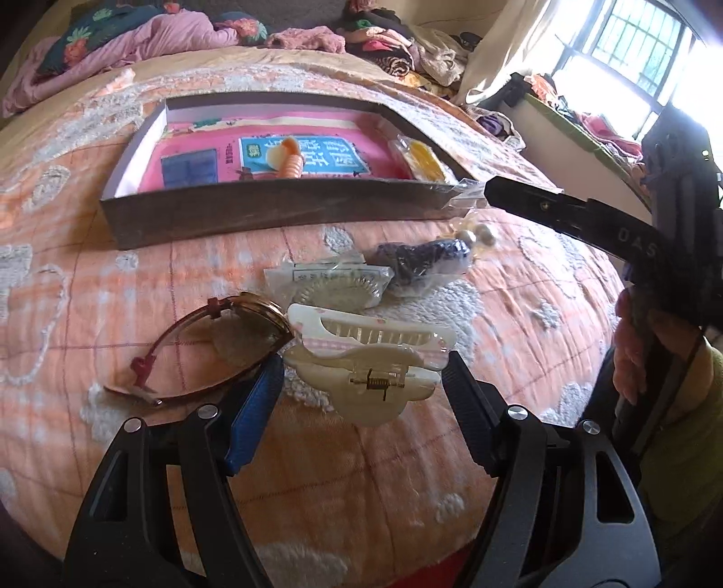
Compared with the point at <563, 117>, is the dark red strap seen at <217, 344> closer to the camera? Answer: yep
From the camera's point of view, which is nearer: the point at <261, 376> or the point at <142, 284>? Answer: point at <261, 376>
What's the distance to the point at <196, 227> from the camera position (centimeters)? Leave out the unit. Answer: 15.0
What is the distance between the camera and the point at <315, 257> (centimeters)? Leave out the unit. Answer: 17.6
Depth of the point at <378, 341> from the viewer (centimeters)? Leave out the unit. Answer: 11.0
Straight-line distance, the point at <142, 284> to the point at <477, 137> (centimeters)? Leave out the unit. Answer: 62.2
